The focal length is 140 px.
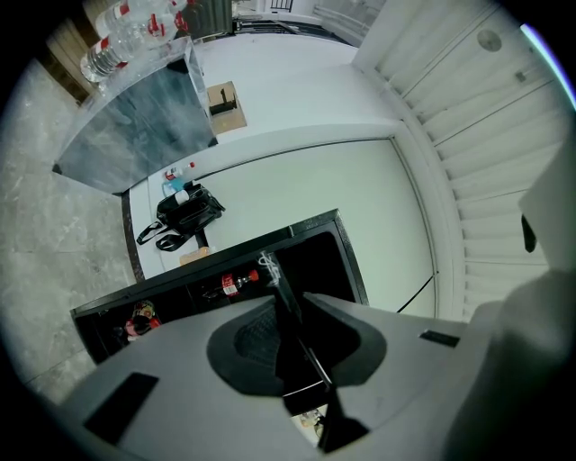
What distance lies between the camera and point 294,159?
0.994 m

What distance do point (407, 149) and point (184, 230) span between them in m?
2.248

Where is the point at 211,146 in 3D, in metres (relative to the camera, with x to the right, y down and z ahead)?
(-0.461, -0.489, 0.662)

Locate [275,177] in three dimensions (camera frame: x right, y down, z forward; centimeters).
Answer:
(-10.6, -37.5, 95.2)

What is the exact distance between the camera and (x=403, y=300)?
1.052 metres

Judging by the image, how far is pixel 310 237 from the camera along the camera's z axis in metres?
0.265

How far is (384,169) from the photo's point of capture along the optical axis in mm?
1146

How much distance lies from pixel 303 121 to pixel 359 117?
22.17 inches

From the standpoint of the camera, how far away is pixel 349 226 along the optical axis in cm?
100.2

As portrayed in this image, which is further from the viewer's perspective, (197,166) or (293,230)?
(197,166)

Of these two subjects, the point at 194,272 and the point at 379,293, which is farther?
the point at 379,293

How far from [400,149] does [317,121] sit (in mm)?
1208

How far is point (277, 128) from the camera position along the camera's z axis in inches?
29.81

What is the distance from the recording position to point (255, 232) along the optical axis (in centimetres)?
88.7

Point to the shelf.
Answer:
(286, 310)

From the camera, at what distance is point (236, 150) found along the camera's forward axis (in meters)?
0.794

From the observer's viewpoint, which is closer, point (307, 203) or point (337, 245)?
point (337, 245)

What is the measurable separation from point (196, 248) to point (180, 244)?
0.641 feet
